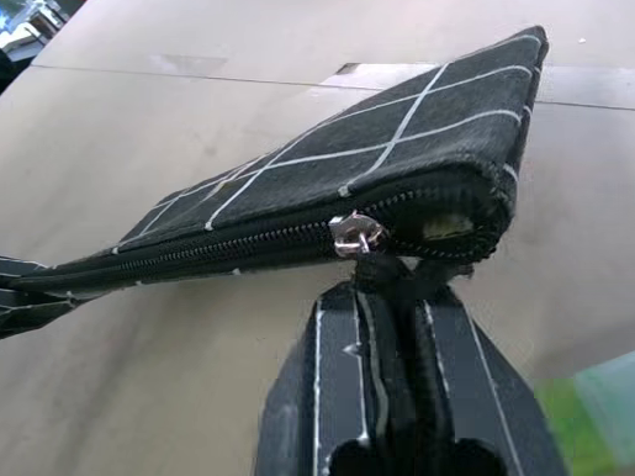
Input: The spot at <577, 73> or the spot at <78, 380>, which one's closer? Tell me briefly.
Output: Looks like the spot at <577, 73>.
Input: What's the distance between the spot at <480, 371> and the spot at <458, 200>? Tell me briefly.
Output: Somewhere around 2.7 centimeters.
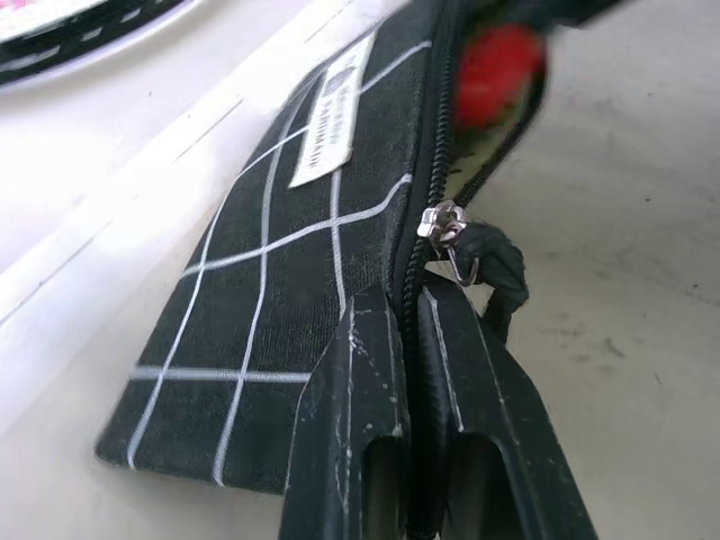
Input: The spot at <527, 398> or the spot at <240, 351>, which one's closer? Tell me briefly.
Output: Looks like the spot at <527, 398>.
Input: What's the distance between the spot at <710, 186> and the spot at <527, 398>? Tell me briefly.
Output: Somewhere around 19.5 centimeters.
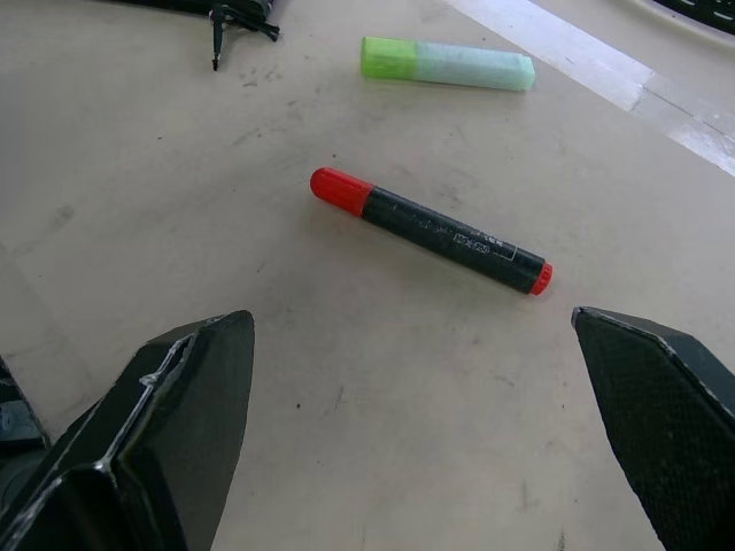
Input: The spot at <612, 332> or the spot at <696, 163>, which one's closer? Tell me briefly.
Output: Looks like the spot at <612, 332>.
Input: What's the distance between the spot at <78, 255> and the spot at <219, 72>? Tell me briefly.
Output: Somewhere around 13.2 centimeters.
